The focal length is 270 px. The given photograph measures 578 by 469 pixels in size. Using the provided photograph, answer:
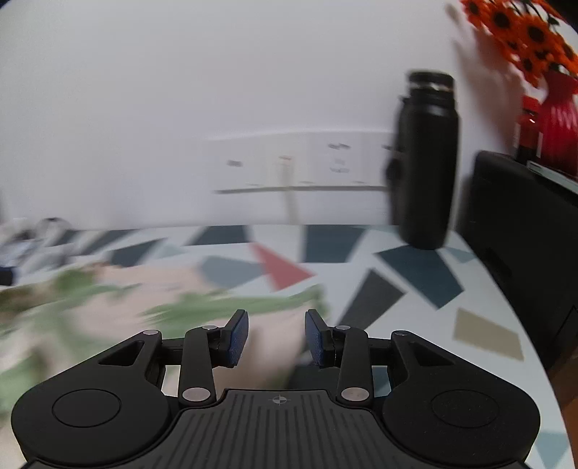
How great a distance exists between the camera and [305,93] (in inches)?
15.00

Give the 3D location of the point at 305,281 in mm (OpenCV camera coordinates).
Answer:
(36, 37, 327)

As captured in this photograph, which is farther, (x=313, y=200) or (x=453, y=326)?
(x=313, y=200)

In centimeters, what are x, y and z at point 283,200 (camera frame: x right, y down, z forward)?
(1.3, -9.0, 47.3)

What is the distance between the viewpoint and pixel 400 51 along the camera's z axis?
313 millimetres

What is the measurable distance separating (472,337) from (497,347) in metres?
0.03

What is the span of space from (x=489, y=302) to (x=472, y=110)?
328 mm

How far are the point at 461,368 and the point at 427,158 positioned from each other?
0.33 meters

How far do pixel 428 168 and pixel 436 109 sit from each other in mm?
85

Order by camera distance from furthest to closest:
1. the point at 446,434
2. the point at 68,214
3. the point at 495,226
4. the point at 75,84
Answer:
the point at 68,214 > the point at 75,84 > the point at 495,226 > the point at 446,434

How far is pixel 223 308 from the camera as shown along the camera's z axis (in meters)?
0.27

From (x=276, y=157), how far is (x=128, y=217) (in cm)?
36.5

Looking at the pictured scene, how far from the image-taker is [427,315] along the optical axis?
24.8 centimetres

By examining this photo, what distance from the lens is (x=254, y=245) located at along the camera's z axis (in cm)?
42.0

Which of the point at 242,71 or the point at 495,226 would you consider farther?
the point at 242,71

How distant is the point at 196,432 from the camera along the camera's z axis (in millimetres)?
46

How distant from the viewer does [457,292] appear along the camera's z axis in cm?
26.9

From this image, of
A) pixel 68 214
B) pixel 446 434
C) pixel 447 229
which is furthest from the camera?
pixel 68 214

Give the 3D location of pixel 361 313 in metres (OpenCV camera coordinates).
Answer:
(0.089, 0.065, 0.267)

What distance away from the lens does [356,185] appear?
1.432 feet

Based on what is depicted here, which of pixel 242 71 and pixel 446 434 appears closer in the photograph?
pixel 446 434

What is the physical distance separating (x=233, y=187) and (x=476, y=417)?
47.9 cm

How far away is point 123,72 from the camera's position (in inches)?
15.38
